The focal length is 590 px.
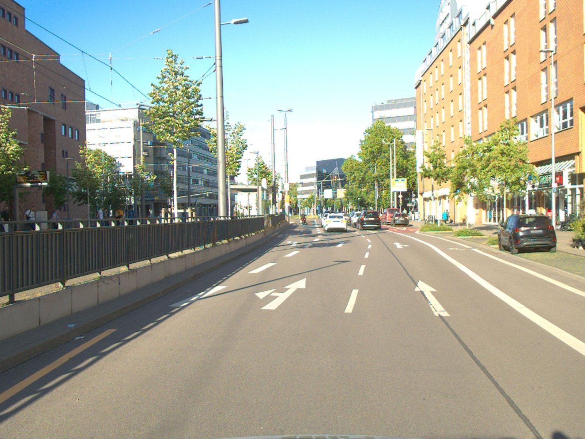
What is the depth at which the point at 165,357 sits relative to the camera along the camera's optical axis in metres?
6.84

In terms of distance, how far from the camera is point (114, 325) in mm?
8708

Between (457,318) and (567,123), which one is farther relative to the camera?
(567,123)

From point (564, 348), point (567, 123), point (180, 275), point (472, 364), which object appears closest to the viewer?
point (472, 364)

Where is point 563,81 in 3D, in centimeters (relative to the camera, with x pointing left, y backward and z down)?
(-1748, -3785, -845)

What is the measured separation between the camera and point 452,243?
33542 mm

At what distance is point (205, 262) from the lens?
17853 mm

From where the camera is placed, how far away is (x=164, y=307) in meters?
10.6

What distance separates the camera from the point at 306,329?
8493 mm

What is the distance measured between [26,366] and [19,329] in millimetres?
1002

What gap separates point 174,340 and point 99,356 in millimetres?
1159

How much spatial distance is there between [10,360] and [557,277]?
14344mm

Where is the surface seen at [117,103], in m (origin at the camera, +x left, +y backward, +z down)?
(7.04, -23.76, -4.45)

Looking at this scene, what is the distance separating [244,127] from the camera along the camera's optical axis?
30650 millimetres

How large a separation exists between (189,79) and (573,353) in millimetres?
14118

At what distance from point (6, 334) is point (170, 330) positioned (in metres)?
2.28

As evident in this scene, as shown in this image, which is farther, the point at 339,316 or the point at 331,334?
the point at 339,316

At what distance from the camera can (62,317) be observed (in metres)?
8.32

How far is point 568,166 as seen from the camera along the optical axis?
36860 mm

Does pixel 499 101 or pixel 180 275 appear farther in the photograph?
pixel 499 101

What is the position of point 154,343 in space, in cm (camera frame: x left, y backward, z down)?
(175, -753, 150)

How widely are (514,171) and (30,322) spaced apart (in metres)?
26.6

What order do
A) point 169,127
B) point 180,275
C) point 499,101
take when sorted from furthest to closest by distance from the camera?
1. point 499,101
2. point 169,127
3. point 180,275
